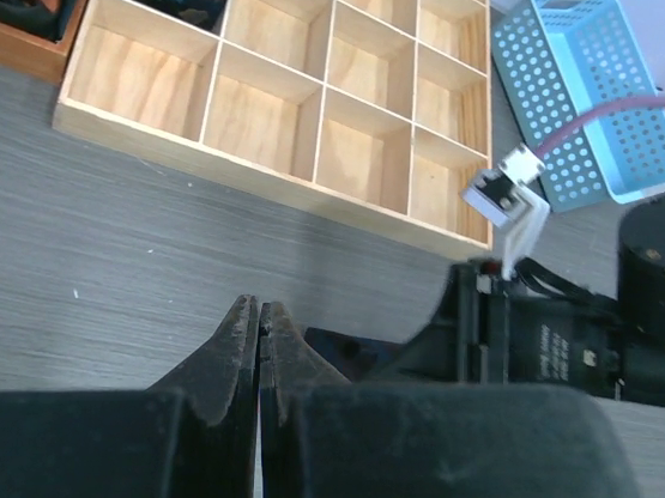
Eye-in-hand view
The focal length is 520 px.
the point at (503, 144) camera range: 709 mm
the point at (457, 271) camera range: 330 mm
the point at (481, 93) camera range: 643 mm
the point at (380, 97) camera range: 602 mm
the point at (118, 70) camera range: 437 mm
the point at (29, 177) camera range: 379 mm
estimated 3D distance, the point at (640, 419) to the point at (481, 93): 466 mm
